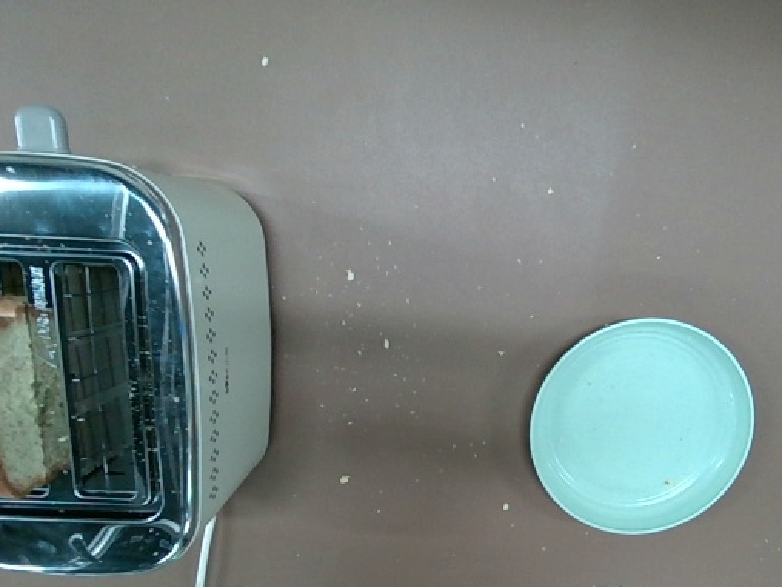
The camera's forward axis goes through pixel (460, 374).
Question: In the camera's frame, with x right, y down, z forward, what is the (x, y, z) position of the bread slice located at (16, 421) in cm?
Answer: (-23.8, 2.5, 31.6)

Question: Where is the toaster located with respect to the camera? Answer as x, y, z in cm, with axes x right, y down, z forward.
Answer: (-17.2, -5.9, 32.2)

